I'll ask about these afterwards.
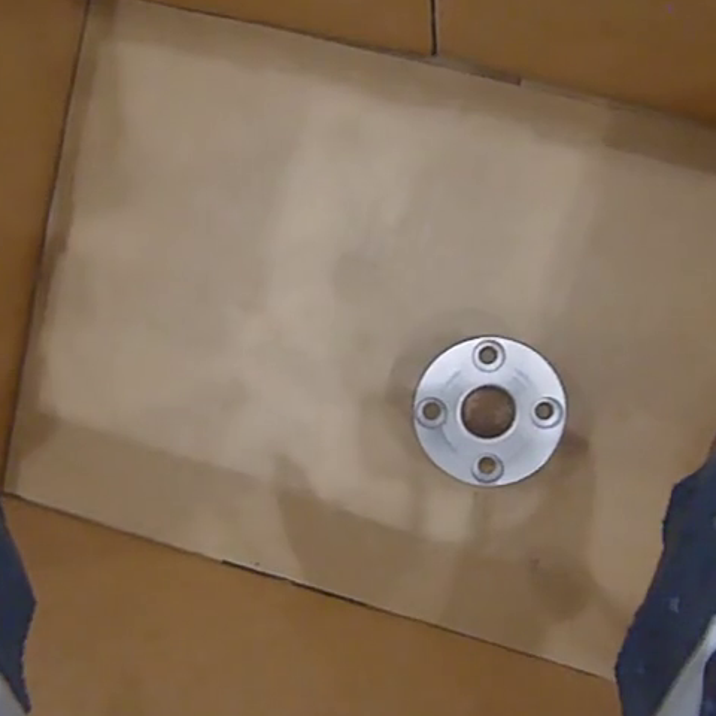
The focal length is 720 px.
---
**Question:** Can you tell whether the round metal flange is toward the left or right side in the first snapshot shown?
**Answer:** Right

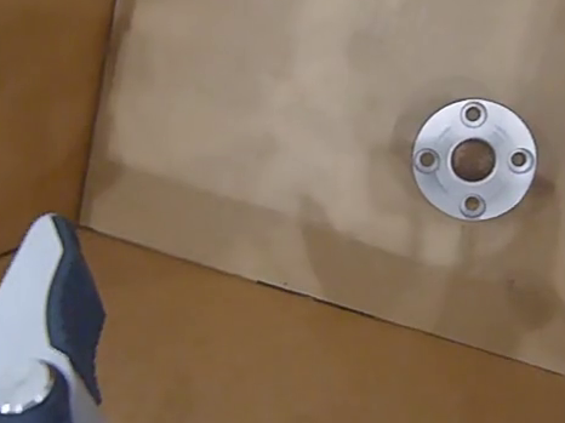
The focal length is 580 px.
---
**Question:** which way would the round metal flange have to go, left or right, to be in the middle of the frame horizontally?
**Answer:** Left

